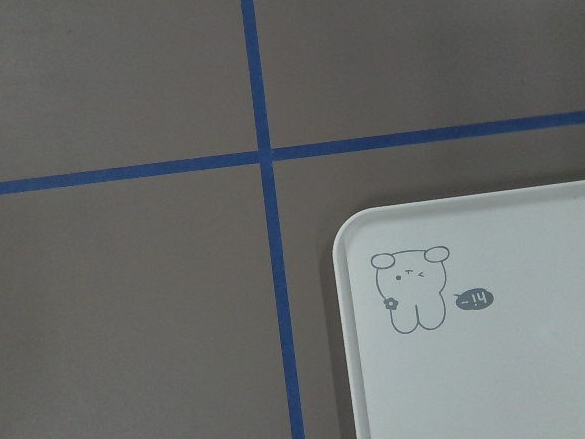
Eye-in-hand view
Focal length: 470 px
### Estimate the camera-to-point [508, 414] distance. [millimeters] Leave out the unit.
353

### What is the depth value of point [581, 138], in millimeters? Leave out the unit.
360

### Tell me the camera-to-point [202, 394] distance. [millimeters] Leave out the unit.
360

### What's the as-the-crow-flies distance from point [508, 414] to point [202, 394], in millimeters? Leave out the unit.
235

